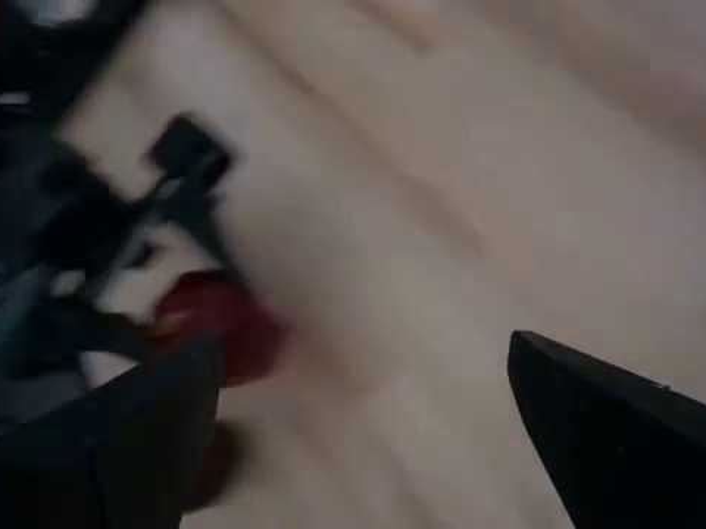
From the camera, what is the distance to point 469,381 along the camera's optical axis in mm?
296

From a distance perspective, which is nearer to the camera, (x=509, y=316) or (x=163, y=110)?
(x=509, y=316)

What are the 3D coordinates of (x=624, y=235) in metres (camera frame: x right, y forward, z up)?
(0.152, 0.278, 0.016)

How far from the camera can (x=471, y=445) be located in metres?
0.29

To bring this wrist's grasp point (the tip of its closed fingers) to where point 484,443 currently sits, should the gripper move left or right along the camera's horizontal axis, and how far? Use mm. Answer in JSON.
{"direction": "right", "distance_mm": 73}

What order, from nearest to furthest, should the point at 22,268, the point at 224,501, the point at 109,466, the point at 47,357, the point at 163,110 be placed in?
1. the point at 109,466
2. the point at 22,268
3. the point at 47,357
4. the point at 224,501
5. the point at 163,110

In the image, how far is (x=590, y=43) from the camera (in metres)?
0.31

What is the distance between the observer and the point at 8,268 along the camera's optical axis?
9.50 inches

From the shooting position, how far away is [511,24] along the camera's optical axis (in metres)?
0.33

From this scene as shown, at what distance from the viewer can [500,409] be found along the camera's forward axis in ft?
0.94

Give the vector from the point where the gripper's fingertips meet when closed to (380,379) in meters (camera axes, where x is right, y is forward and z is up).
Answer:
(0.013, 0.209, -0.057)

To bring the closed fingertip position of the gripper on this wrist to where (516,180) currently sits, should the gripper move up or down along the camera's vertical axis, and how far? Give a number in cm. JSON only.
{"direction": "up", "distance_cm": 7.3}

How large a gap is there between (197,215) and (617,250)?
0.792 feet

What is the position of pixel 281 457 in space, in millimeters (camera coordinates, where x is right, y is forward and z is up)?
(-51, 336, -137)

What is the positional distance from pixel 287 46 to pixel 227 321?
26.6cm

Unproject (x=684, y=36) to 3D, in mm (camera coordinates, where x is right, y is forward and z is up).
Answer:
(191, 288, 132)

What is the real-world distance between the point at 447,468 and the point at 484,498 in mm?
25

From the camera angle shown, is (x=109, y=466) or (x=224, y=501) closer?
(x=109, y=466)

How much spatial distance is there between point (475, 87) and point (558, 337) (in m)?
0.17

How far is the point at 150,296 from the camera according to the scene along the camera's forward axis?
42.1 cm

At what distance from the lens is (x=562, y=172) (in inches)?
11.79

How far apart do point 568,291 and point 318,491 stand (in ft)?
0.67

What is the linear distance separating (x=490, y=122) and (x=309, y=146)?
0.453 ft

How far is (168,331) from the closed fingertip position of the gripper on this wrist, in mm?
200

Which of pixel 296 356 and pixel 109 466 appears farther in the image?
pixel 296 356

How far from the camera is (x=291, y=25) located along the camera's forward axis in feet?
1.37

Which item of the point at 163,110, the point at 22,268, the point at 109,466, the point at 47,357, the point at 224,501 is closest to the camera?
the point at 109,466
